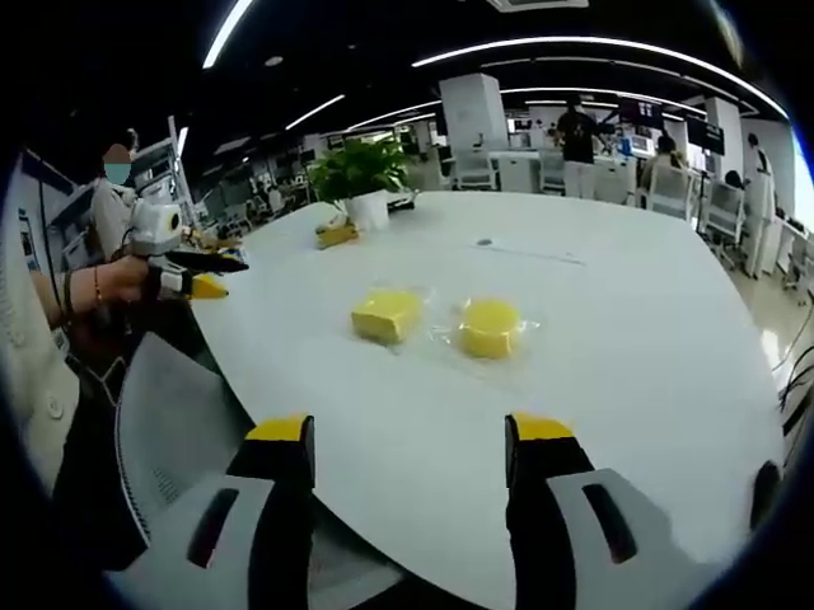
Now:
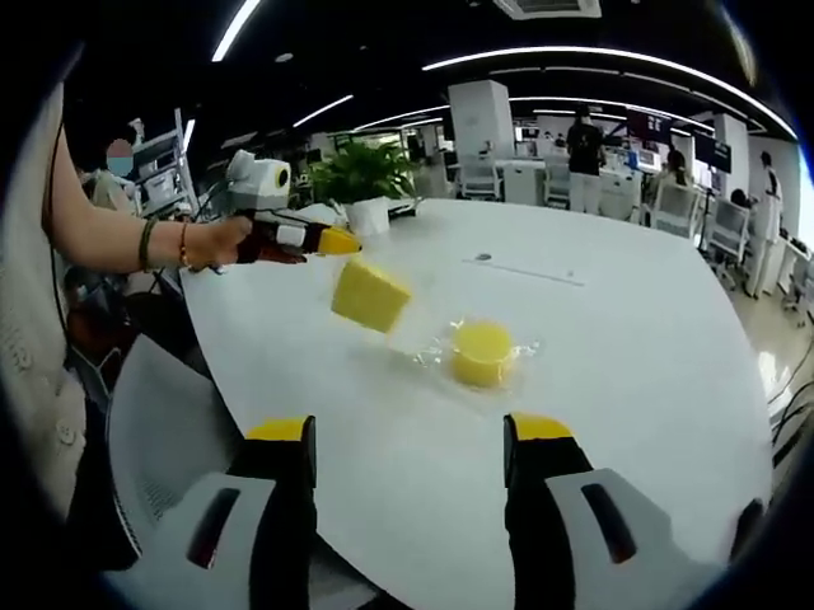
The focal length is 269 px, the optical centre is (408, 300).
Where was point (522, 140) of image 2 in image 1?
[515, 131]
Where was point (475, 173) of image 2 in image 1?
[469, 166]
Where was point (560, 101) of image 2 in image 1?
[551, 91]
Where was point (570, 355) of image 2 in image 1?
[574, 328]
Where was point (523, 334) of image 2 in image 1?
[527, 310]
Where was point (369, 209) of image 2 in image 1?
[367, 203]
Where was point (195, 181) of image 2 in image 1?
[191, 187]
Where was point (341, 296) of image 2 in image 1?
moved
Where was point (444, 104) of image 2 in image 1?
[436, 100]
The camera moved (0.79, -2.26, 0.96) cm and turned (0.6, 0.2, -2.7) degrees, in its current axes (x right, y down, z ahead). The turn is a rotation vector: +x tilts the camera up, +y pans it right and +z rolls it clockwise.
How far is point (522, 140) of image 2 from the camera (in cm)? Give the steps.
Same point in image 1: (515, 131)
Lens distortion: too large to triangulate
Estimated depth ≈ 468.1 cm
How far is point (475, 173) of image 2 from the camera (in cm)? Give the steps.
Same point in image 1: (469, 166)
Lens distortion: too large to triangulate
Estimated depth ≈ 319.9 cm
